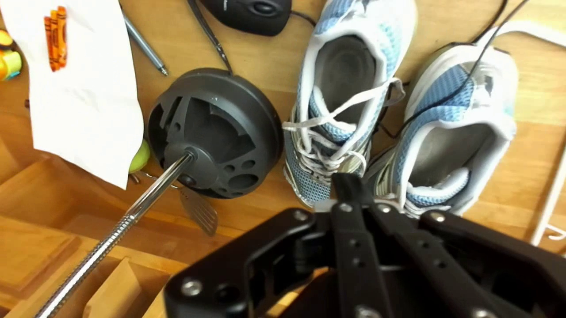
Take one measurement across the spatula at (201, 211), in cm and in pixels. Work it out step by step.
Physical size ≈ 9.7 cm
Edges: (177, 188), (217, 227)
Size in pixels = √((217 − 177)² + (227 − 188)²) = 56 px
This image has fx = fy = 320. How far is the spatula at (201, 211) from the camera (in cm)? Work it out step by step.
Distance = focal length × physical size ÷ size in pixels = 320 × 9.7 ÷ 56 = 55.4 cm
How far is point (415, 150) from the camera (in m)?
0.280
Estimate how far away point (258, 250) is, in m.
0.100
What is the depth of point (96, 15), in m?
0.385
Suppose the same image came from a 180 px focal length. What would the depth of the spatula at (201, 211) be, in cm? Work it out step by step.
Distance = focal length × physical size ÷ size in pixels = 180 × 9.7 ÷ 56 = 31.2 cm
